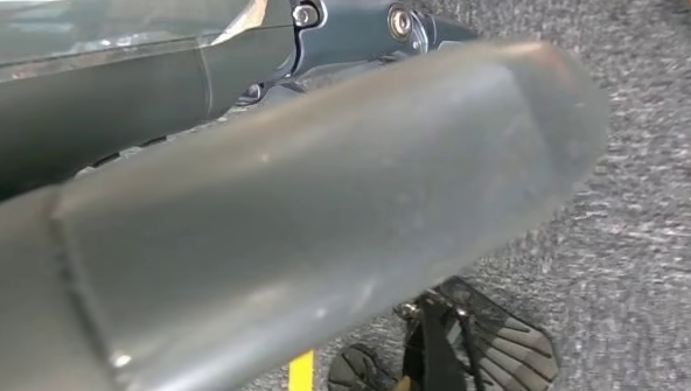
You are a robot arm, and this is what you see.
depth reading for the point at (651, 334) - 53.2 cm
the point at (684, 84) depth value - 50.6 cm
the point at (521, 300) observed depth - 59.6 cm
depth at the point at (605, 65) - 54.0 cm
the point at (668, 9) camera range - 50.9 cm
